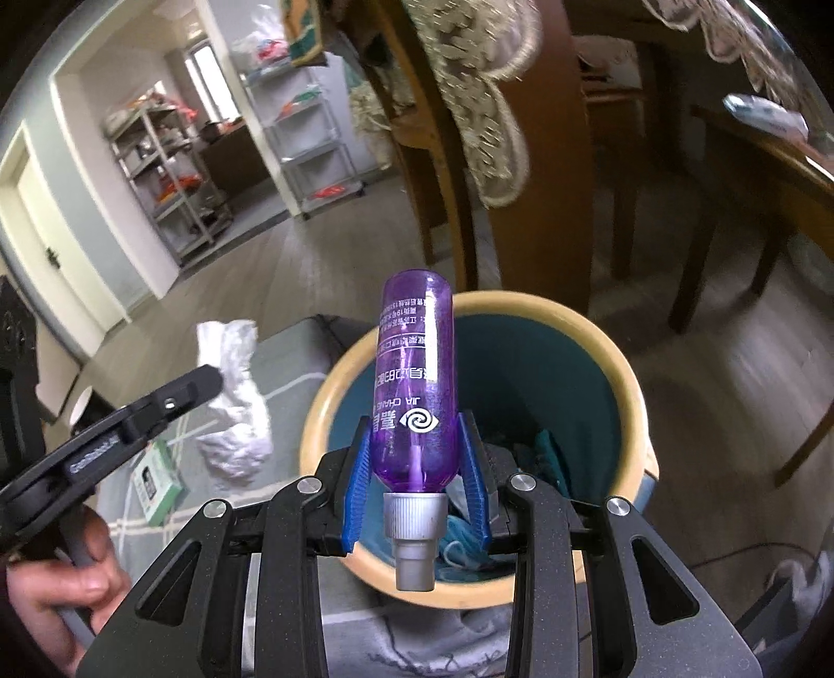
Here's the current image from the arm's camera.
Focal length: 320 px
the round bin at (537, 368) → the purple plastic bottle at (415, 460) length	24 centimeters.
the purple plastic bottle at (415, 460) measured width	3 centimeters.
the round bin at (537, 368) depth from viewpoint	30 centimeters.
